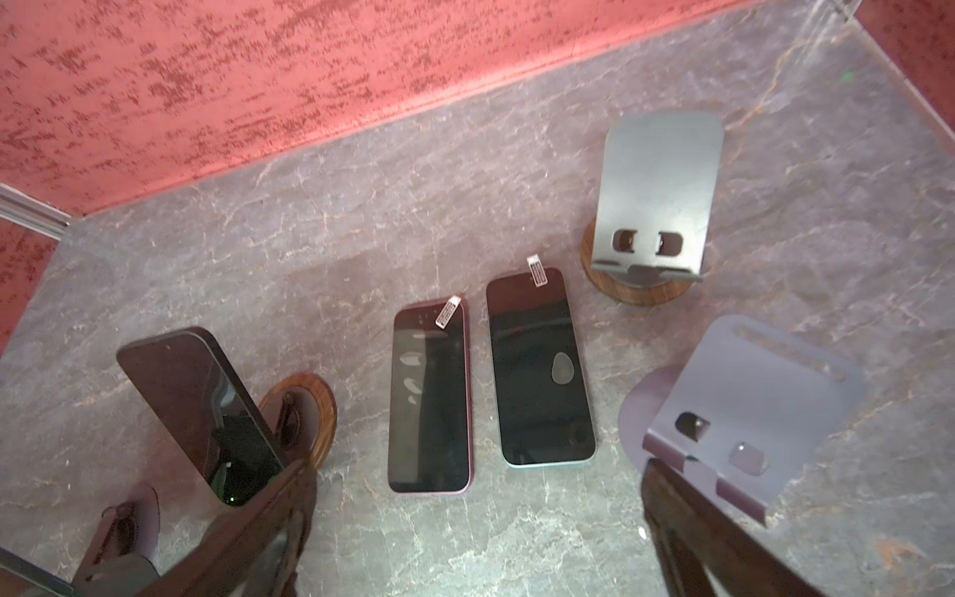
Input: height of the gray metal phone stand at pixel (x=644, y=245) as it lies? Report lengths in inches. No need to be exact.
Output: 4 inches
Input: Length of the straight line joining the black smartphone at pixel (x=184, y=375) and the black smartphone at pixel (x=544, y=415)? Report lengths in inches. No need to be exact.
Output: 10 inches
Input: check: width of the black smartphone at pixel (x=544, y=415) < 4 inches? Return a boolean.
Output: True
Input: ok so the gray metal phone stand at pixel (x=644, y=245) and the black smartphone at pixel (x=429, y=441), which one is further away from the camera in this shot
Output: The black smartphone
